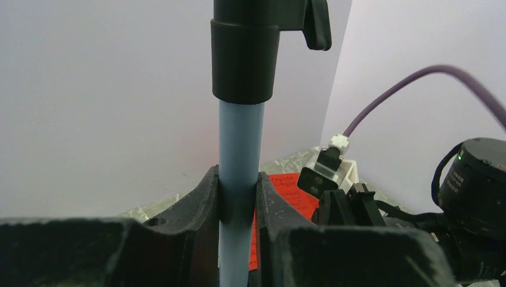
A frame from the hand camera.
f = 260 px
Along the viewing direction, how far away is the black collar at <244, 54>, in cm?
9.1 cm
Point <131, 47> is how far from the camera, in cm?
43.7 cm
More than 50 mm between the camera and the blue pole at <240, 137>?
Yes
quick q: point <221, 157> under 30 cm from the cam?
Yes
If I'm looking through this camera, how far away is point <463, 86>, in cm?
53.1 cm
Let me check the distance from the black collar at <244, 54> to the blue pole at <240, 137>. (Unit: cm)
3.5 cm
